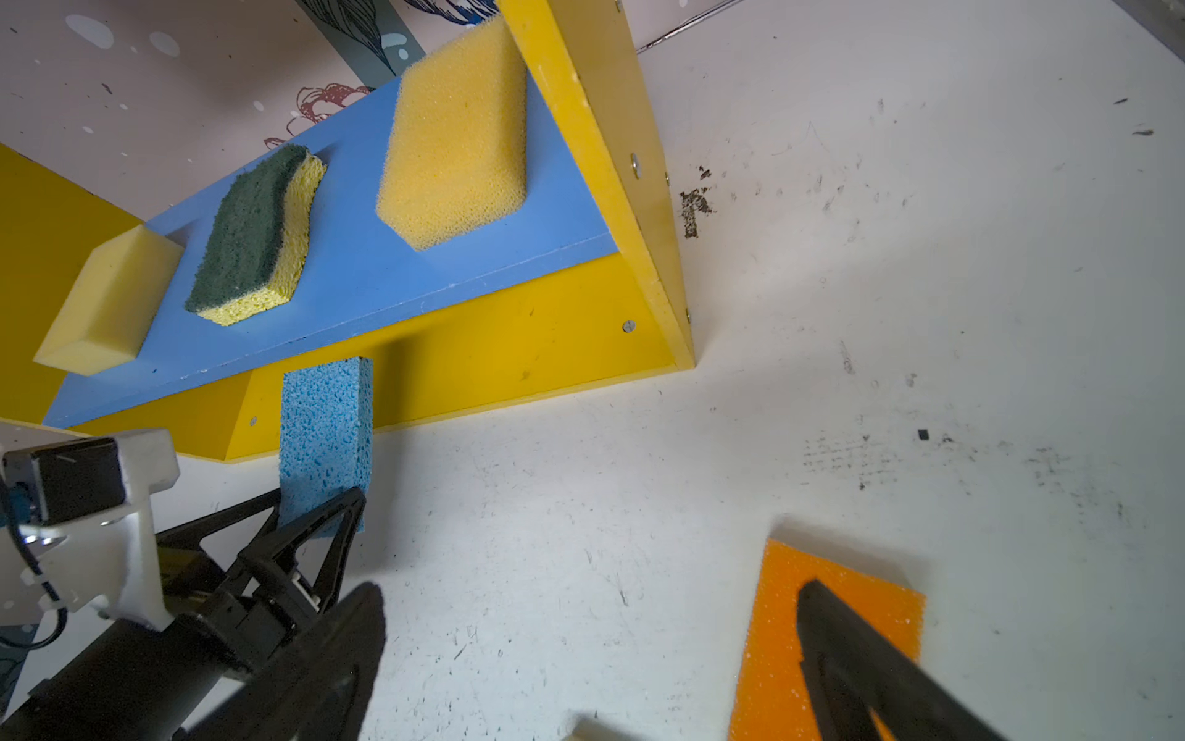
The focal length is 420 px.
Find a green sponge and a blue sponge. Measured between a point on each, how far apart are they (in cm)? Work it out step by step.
Green sponge: at (257, 248), depth ≈ 24.4 cm
Blue sponge: at (327, 418), depth ≈ 30.9 cm
Offset across the image ≈ 10.1 cm
Depth offset = 30.9 − 24.4 = 6.5 cm
Distance = √(offset across the image² + depth offset²) = √(10.1² + 6.5²) = 12.0 cm
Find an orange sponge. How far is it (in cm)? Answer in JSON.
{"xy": [771, 708], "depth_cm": 19.4}
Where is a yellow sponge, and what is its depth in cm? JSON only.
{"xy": [454, 173], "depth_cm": 18.6}
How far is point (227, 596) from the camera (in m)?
0.204
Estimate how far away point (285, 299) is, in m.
0.251
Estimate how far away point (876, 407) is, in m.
0.240
